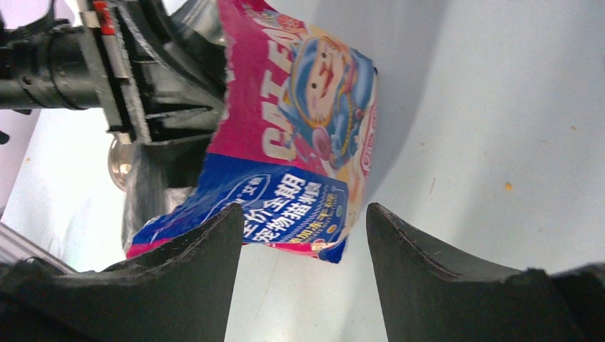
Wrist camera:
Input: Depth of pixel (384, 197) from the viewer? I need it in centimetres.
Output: 46 cm.
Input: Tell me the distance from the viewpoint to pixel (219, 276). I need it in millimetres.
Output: 107 mm.
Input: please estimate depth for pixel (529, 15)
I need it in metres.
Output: 0.42 m.
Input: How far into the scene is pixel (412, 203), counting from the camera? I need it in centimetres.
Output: 44 cm.
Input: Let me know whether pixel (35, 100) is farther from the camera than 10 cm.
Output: Yep.
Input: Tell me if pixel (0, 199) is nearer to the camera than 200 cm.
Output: Yep.
